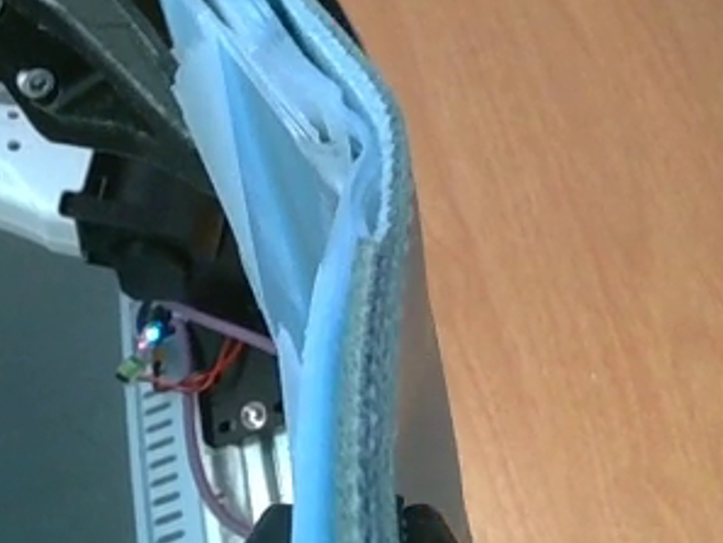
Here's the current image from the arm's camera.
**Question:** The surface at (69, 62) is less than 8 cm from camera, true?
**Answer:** no

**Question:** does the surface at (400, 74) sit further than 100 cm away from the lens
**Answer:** no

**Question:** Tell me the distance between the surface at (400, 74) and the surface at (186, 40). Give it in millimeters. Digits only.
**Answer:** 488

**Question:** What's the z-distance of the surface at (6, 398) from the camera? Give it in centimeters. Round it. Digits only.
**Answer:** 62

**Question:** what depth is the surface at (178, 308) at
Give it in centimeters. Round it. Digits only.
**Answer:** 53

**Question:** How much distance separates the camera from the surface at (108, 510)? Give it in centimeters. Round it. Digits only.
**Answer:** 56

